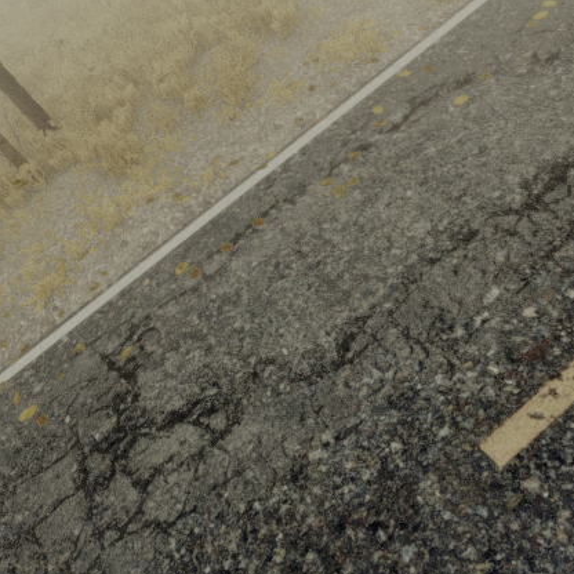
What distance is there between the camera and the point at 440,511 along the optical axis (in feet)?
9.48

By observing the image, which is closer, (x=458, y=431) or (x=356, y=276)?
(x=458, y=431)

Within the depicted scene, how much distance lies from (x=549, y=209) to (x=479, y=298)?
1009 millimetres

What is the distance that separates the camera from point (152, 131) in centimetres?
663

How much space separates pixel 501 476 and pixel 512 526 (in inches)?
10.9

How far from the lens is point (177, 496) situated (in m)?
3.43

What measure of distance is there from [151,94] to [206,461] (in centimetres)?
622

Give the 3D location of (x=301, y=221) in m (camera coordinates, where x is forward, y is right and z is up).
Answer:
(4.55, 0.13, 0.67)

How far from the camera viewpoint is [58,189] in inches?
260

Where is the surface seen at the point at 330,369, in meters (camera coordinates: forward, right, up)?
(3.60, 0.34, -0.66)

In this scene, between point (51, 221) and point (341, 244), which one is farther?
point (51, 221)

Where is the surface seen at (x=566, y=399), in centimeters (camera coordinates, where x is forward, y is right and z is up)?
(301, 182, -74)

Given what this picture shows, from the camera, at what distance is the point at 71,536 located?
3517 mm

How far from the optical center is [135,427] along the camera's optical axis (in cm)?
387

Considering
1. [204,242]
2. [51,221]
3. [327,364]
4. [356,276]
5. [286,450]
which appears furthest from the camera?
[51,221]

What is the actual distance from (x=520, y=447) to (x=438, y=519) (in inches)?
27.9

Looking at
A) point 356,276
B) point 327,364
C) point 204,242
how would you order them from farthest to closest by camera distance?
point 204,242, point 356,276, point 327,364

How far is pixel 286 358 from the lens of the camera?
12.4 ft

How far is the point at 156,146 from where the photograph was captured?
6304 mm

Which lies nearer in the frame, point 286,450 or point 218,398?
point 286,450

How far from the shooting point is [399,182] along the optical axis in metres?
4.41

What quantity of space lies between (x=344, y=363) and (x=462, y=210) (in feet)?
5.73

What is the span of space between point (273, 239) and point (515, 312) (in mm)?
2270
